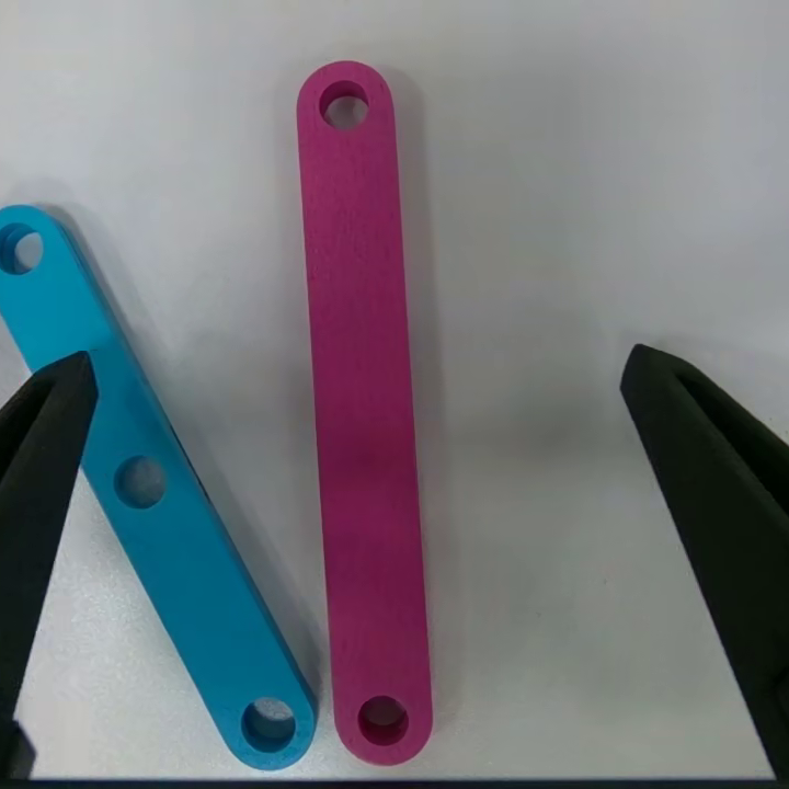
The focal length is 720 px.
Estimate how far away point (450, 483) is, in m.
0.13
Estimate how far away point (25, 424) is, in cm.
10.8
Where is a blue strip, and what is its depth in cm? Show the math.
Pixel: (180, 549)
Opposite edges: (103, 509), (188, 464)
Apparent size = √((188 − 103)² + (509 − 464)²) = 96 px
True size ≈ 1.8 cm
Distance from the camera = focal length × true size ÷ apparent size = 720 × 1.8 ÷ 96 = 13.5 cm
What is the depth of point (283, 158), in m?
0.14
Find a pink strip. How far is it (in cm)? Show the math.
Pixel: (369, 494)
Opposite edges: (316, 416), (412, 410)
Apparent size = √((412 − 316)² + (416 − 410)²) = 96 px
True size ≈ 1.7 cm
Distance from the camera = focal length × true size ÷ apparent size = 720 × 1.7 ÷ 96 = 12.8 cm
